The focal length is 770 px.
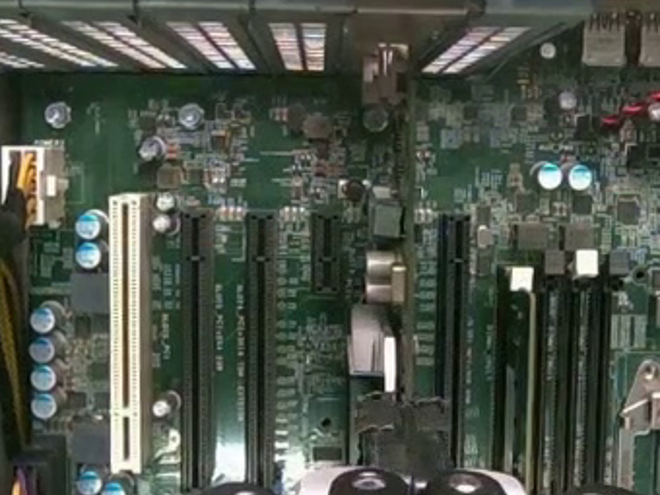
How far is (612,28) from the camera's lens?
0.23 meters

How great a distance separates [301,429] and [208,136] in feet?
0.33

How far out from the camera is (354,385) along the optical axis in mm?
250

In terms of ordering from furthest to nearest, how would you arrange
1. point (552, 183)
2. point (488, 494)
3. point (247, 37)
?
point (552, 183) → point (247, 37) → point (488, 494)

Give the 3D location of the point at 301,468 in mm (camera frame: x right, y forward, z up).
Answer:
(-9, 256, -72)

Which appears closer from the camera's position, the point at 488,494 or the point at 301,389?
the point at 488,494

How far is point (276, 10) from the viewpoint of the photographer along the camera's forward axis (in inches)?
5.38

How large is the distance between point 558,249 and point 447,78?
0.07 meters

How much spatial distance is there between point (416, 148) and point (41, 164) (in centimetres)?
11.3

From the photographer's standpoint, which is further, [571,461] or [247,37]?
[571,461]

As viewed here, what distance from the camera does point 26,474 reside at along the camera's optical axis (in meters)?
0.23

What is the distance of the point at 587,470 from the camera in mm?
256

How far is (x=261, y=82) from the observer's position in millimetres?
243

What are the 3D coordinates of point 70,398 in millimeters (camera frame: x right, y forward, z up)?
(-83, 252, -49)

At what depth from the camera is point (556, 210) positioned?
24.8 centimetres

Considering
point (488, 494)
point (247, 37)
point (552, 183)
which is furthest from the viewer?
point (552, 183)

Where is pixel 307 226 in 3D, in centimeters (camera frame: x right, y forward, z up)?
(-0.7, 24.8, 0.7)

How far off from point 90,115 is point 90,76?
0.01 meters

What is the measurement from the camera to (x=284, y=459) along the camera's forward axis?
0.26m

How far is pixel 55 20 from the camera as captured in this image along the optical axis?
0.15 metres

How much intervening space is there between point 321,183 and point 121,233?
0.210ft

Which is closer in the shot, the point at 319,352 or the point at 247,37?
the point at 247,37

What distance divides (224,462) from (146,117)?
11.5 cm
